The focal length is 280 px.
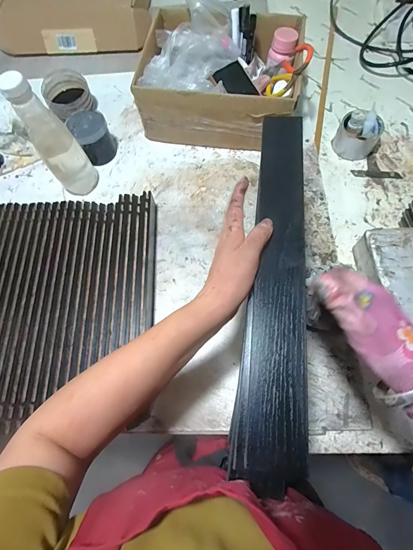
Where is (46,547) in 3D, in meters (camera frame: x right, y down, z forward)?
(-0.107, 0.182, 0.190)

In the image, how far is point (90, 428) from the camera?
0.261 m

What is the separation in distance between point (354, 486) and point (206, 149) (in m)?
1.295

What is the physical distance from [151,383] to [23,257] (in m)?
0.370

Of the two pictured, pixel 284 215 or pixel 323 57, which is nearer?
pixel 284 215

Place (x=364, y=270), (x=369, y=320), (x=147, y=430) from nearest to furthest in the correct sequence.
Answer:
(x=369, y=320), (x=147, y=430), (x=364, y=270)

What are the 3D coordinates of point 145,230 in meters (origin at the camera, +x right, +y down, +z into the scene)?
(-0.109, -0.080, 0.506)

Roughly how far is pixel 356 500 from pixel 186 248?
1.174 meters

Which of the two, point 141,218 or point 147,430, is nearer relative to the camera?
point 147,430

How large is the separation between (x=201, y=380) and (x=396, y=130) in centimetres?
69.3

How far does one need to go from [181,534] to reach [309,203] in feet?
1.774

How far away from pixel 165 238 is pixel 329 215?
331 mm

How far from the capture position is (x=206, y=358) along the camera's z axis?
0.464 meters

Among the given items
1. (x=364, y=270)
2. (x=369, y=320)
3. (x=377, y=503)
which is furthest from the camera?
(x=377, y=503)

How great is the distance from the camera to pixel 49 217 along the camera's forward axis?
1.729ft

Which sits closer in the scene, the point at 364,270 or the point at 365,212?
the point at 364,270

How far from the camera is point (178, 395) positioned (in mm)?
451

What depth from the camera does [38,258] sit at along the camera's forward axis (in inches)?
19.37

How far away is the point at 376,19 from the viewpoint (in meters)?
0.775

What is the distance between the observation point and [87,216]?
0.525m

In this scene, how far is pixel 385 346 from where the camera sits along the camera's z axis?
0.237m

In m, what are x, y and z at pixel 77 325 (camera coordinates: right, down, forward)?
(-0.206, 0.081, 0.452)

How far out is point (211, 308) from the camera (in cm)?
27.5
